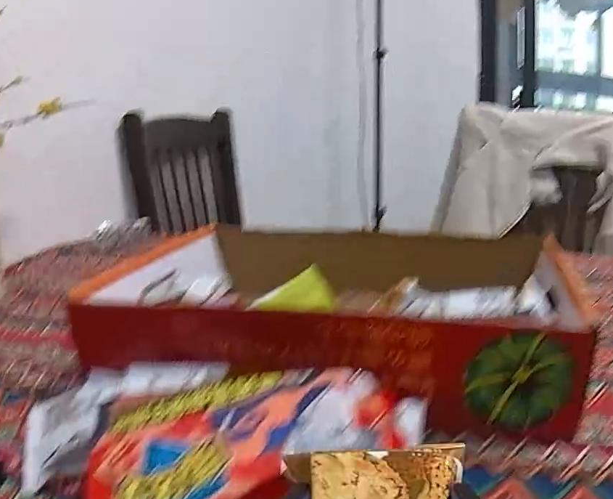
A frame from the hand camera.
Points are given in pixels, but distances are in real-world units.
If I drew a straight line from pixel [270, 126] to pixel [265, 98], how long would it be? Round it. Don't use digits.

nine centimetres

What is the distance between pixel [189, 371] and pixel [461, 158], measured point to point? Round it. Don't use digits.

one hundred ten centimetres

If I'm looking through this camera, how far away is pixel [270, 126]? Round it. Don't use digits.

one hundred sixty-seven centimetres

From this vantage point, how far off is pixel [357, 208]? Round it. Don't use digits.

two hundred twelve centimetres

